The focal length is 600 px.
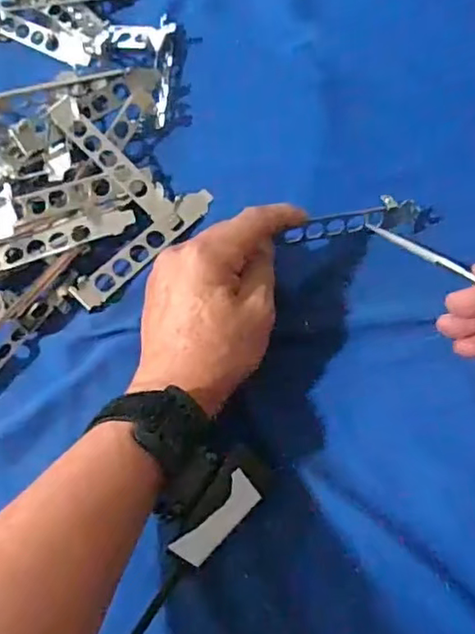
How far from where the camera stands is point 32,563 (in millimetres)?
212

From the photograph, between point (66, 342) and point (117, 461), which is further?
point (66, 342)

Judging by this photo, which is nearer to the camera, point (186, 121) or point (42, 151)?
point (42, 151)

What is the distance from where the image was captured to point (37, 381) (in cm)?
37.3

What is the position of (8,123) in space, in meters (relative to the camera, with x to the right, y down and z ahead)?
(-0.164, -0.138, 0.428)

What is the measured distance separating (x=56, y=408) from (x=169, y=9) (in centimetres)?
35.5

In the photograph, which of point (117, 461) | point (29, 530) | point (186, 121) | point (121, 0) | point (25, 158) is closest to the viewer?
point (29, 530)

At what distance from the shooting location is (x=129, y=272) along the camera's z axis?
1.311ft

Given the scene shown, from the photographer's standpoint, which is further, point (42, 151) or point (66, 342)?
point (42, 151)

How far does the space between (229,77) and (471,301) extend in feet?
0.90

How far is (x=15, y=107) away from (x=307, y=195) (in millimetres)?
221

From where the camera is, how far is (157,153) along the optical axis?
44.8cm

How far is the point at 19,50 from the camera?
50.4 cm

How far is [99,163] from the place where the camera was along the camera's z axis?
41.9 cm

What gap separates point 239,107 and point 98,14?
0.16m

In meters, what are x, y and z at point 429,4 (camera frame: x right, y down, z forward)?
(0.159, -0.259, 0.497)

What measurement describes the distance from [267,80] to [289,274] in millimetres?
183

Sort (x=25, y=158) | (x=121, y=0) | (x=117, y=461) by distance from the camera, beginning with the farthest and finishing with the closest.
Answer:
(x=121, y=0), (x=25, y=158), (x=117, y=461)

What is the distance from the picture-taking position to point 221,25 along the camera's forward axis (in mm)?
501

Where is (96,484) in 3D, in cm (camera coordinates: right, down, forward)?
(-5.8, 6.9, 24.4)

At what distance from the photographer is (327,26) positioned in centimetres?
49.0

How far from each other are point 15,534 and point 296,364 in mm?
191

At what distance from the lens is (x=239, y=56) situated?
1.601ft
